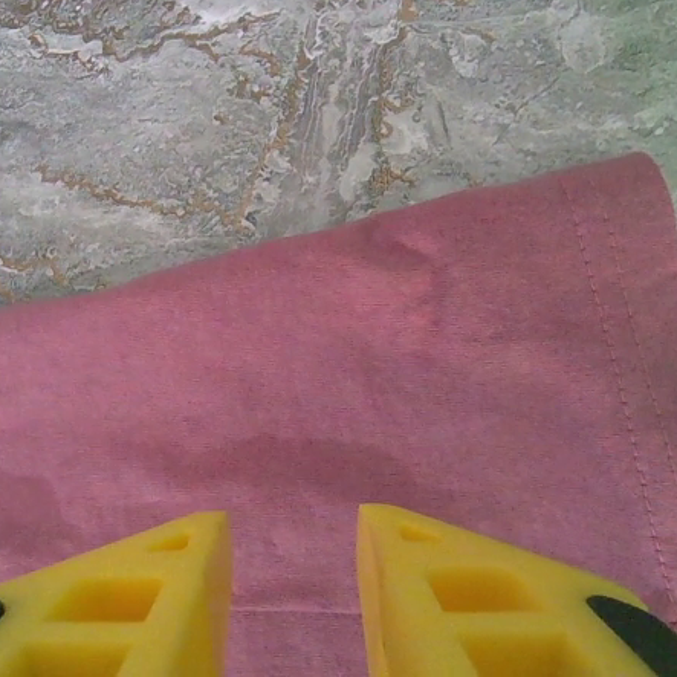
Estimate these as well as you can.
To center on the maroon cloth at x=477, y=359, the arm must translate right.
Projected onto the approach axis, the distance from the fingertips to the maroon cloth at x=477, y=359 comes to 2.1 inches.
